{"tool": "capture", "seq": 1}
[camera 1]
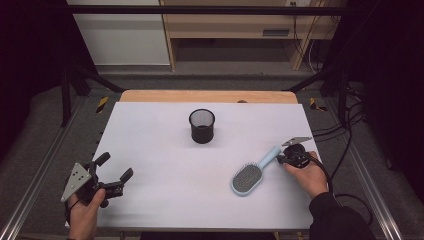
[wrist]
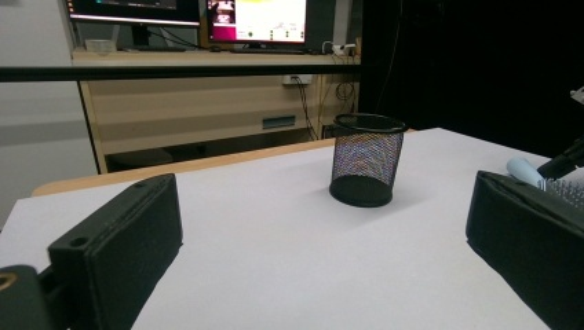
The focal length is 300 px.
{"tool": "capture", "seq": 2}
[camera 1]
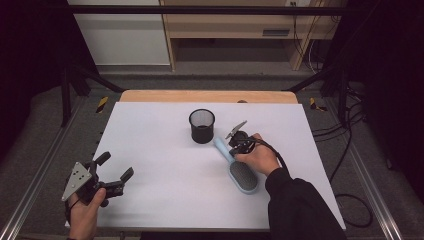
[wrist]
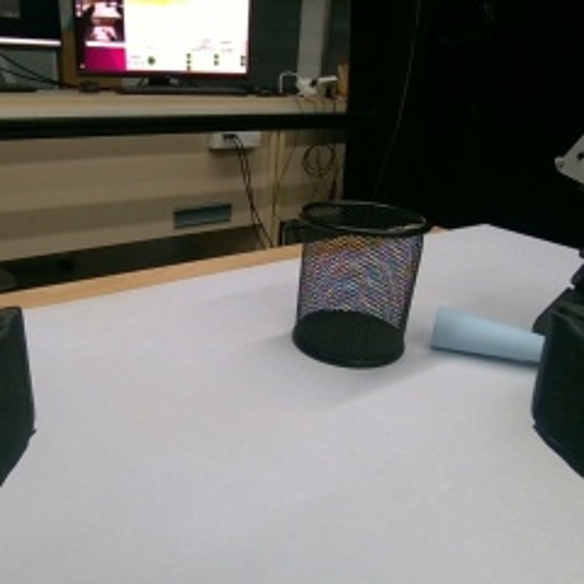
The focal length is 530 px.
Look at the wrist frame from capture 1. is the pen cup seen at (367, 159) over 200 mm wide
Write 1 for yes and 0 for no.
0
